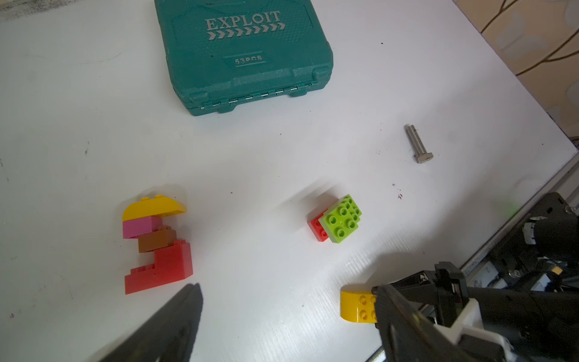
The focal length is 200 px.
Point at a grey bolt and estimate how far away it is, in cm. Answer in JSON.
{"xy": [423, 156], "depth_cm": 33.7}
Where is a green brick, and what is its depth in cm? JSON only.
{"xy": [340, 219], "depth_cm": 24.9}
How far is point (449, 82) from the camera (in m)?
0.404
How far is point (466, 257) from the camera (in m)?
0.321
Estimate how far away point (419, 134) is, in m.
0.364
